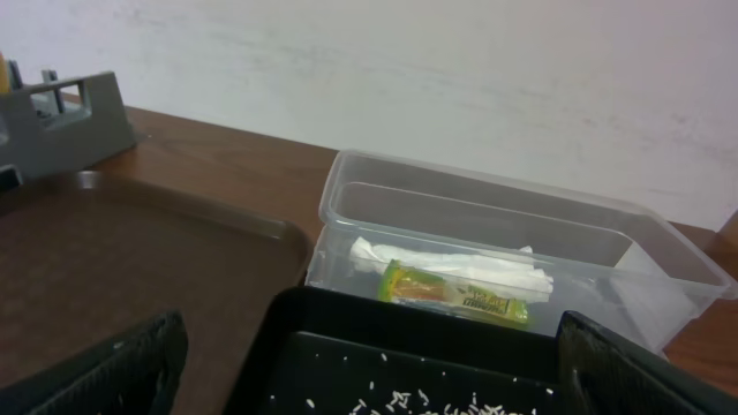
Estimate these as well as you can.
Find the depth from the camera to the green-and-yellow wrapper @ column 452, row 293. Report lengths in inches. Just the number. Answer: 12.9
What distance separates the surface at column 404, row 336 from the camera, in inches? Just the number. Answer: 11.4
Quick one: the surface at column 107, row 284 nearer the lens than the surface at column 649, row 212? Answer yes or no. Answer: Yes.
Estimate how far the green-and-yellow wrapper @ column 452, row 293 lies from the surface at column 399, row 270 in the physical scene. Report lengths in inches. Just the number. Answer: 2.0
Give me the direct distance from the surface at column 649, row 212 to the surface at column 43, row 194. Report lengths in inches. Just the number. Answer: 24.2
